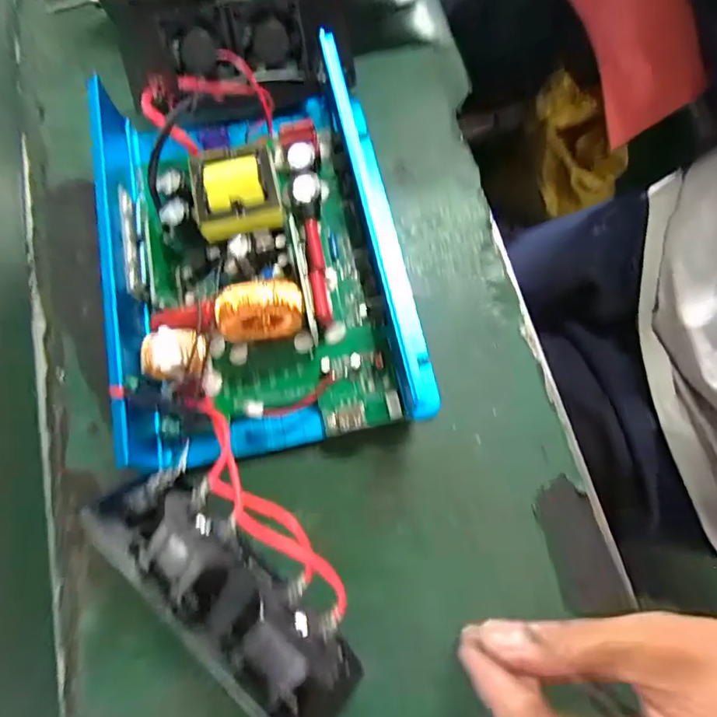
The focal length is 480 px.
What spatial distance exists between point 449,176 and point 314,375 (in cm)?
16.1

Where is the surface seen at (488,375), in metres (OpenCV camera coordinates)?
(0.077, 0.010, 0.283)

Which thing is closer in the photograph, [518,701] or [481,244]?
[518,701]

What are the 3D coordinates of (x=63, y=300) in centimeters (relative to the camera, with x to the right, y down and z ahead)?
(-17.8, -3.5, 29.1)

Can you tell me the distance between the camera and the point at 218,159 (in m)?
0.261

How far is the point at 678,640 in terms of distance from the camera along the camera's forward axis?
175 mm

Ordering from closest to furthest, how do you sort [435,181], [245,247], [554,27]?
[245,247] → [435,181] → [554,27]

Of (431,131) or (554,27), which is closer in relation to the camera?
(431,131)

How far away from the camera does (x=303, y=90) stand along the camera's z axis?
12.02 inches

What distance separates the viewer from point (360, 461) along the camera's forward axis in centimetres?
25.9

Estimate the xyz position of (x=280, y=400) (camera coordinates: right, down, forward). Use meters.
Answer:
(-0.041, 0.022, 0.251)

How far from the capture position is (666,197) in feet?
1.298

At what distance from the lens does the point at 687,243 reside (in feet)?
1.205

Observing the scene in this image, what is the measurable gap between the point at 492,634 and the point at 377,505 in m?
0.080

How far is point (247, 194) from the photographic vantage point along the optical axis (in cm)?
25.0

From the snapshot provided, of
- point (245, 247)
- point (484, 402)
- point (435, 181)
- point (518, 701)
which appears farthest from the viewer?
point (435, 181)

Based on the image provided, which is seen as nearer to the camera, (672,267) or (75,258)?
(75,258)

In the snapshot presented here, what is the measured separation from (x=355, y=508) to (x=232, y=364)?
9.9 cm

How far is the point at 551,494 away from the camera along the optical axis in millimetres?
255

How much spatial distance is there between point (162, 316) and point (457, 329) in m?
0.164

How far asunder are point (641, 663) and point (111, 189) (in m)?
0.335

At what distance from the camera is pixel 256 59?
0.959 ft

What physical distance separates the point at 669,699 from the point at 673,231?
1.099ft
